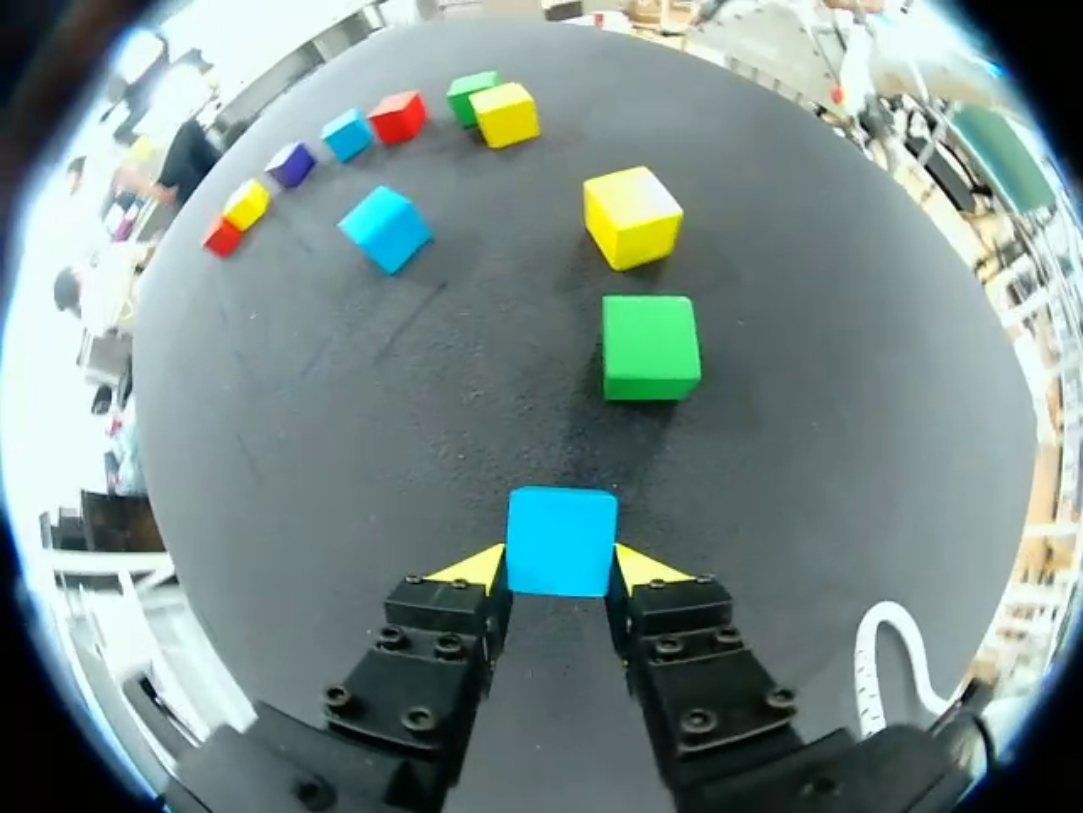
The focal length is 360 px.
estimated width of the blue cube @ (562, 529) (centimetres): 3
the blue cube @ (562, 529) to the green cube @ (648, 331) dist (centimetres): 7
